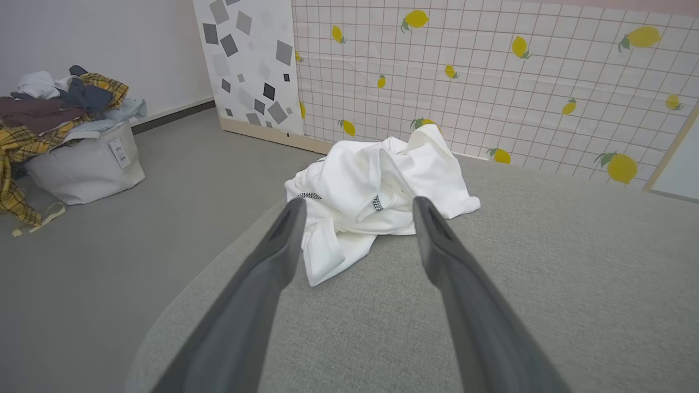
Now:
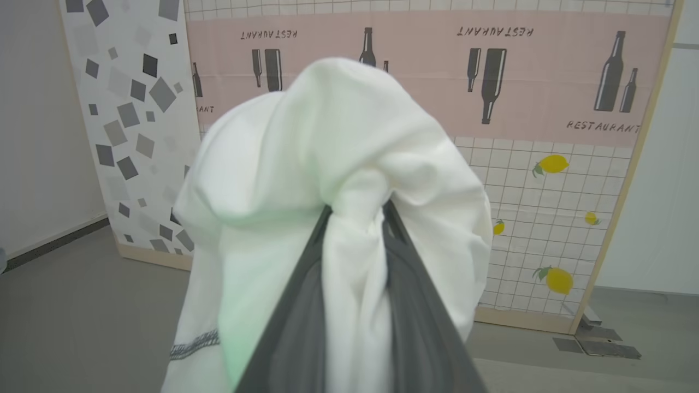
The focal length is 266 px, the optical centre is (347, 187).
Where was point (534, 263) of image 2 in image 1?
[599, 147]
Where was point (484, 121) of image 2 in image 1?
out of view
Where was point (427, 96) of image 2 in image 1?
out of view
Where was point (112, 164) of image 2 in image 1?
[216, 41]
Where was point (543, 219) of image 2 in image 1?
[620, 100]
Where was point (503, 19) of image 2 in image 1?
out of view
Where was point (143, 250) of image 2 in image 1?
[240, 123]
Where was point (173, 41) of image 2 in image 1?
out of view
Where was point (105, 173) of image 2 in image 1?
[210, 51]
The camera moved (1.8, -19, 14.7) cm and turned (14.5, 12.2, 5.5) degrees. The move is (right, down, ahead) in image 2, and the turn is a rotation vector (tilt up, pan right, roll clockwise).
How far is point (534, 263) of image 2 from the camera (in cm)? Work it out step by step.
In image 1: (599, 147)
Lens distortion: too large to triangulate
Depth ≈ 75.7 cm
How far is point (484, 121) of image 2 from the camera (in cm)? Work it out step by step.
In image 1: out of view, so can't triangulate
Depth ≈ 67.4 cm
